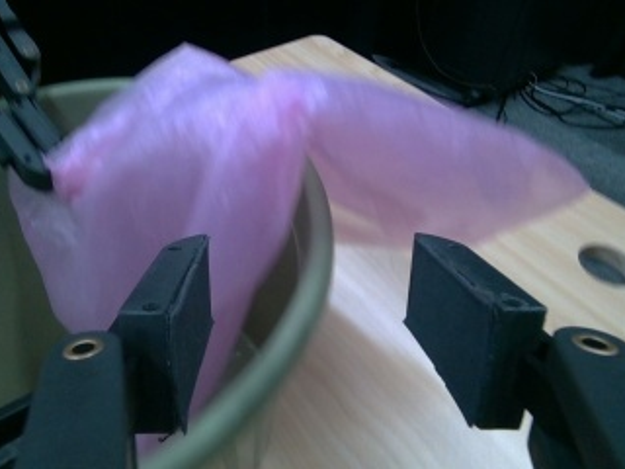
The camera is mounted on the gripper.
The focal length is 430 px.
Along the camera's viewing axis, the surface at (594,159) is 158 centimeters out.
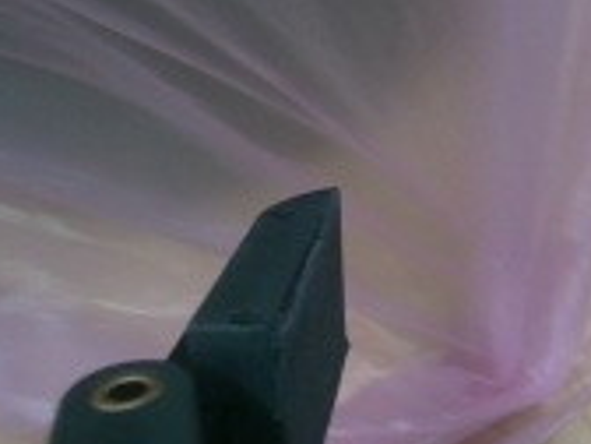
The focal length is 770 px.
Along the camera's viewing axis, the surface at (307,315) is 8 centimeters out.
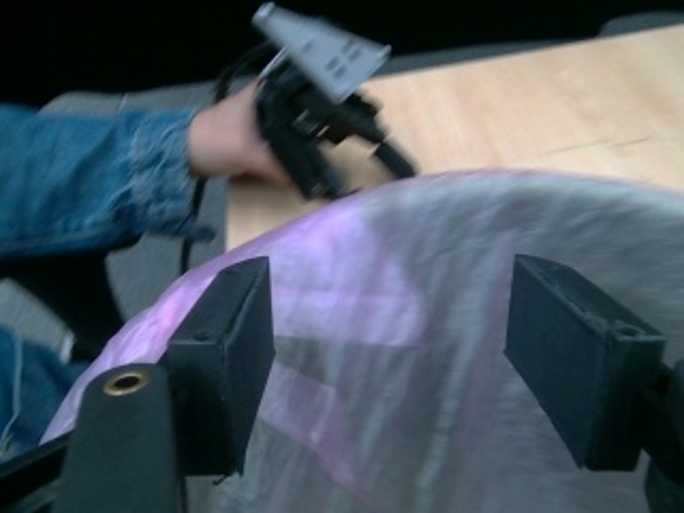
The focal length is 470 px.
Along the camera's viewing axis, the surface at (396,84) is 49 centimeters out.
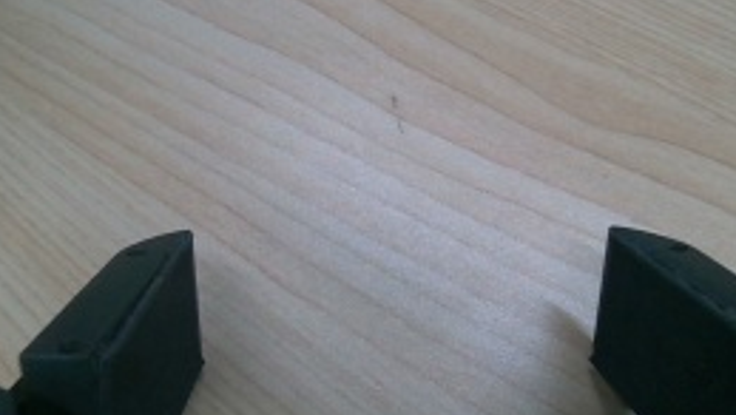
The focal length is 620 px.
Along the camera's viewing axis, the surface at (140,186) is 12 centimeters out.
